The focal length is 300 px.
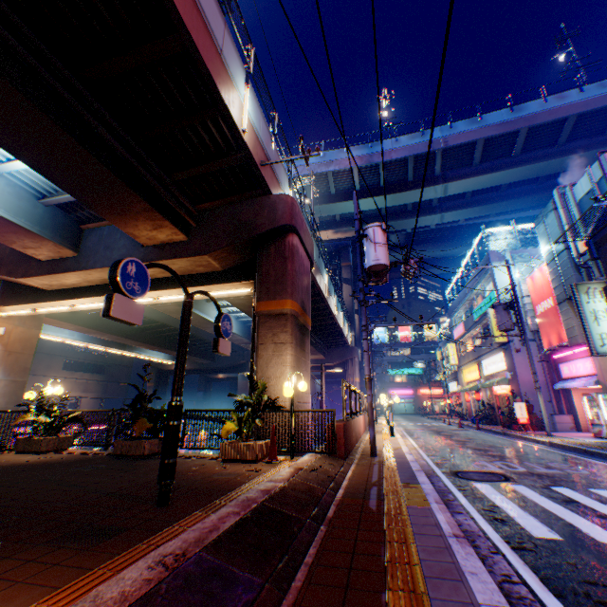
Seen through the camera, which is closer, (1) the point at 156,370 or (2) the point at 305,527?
(2) the point at 305,527

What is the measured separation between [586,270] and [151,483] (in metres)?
20.2

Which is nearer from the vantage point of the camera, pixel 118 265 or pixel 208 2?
pixel 118 265

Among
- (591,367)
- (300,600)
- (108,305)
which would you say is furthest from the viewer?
(591,367)

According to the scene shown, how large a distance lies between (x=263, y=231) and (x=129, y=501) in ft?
29.2

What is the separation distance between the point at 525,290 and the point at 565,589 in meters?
22.9

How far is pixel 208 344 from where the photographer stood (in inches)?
1570

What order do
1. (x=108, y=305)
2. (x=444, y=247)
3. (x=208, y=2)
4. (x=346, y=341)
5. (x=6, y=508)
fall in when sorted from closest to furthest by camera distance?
(x=108, y=305)
(x=6, y=508)
(x=208, y=2)
(x=346, y=341)
(x=444, y=247)

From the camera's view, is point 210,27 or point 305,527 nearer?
point 305,527

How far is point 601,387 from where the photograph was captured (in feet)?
49.8

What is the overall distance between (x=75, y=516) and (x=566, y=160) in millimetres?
40015

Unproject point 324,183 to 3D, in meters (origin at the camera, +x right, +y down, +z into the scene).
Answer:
(2.35, -13.21, 33.41)

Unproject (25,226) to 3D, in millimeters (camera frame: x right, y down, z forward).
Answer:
(-10354, -2875, 11289)

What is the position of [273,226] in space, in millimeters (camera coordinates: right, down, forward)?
(-1110, -2873, 11281)

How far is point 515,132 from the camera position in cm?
2731

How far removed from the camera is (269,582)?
2.61 m

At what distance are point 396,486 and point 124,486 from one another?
16.4 ft

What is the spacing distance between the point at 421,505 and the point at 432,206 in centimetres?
3768

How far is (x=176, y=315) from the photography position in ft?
72.7

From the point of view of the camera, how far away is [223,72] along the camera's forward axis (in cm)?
827

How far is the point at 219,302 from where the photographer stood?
24.3 m

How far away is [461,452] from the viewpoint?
11570 mm

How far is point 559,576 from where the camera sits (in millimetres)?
3182
